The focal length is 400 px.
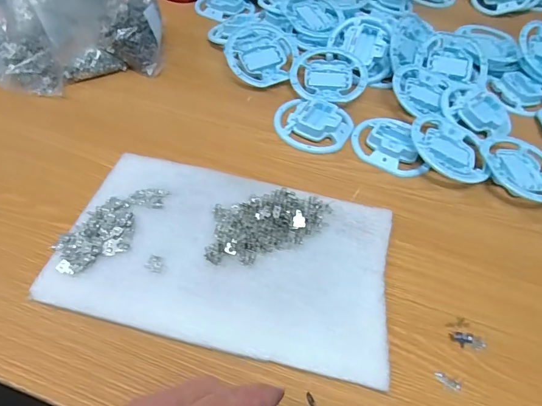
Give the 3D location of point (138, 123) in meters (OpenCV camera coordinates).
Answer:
(-0.168, -0.102, 0.503)

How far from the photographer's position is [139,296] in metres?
0.35

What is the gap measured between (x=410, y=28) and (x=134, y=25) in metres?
0.40

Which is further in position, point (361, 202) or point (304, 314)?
point (361, 202)

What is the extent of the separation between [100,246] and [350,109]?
379mm

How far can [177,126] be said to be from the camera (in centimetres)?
50.5

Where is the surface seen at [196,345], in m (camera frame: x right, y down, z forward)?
(-0.062, 0.118, 0.330)

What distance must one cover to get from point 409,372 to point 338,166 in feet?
0.79

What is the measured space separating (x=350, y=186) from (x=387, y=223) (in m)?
0.07

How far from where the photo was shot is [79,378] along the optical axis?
1.008ft

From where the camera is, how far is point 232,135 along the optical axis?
19.71 inches

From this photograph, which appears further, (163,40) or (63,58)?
(163,40)

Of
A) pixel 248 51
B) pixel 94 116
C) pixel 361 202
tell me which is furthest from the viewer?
pixel 248 51

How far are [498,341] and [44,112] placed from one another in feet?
1.86

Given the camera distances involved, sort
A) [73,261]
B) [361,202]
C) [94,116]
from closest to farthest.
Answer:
[73,261]
[361,202]
[94,116]

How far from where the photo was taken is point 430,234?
433mm

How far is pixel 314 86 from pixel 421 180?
7.82 inches

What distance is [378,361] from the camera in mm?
331

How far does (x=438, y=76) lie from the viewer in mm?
594

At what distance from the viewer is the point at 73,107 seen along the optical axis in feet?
1.69

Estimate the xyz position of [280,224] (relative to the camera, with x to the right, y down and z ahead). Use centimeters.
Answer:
(1.0, 2.2, 40.3)

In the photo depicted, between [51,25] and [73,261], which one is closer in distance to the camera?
[73,261]

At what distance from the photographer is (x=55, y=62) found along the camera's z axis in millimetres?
534
